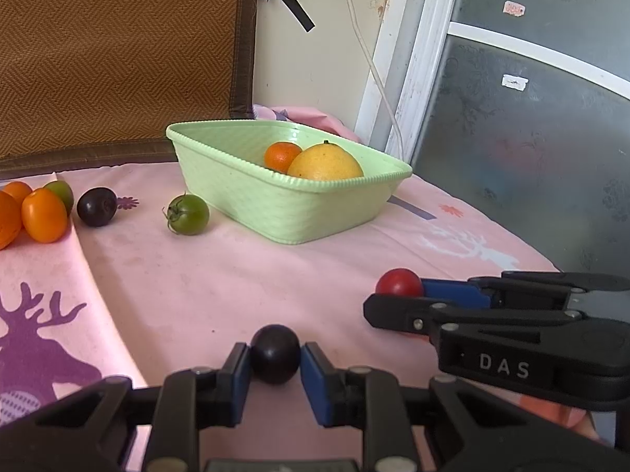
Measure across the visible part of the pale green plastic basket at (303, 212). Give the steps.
Real span ~ 18.8 cm
Opposite edges: (172, 142), (378, 214)
Span in the image = sqrt((378 - 172)**2 + (214 - 142)**2) = 218 px
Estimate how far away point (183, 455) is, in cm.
6.4
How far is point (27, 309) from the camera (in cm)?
16.7
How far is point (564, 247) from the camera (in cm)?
44.5
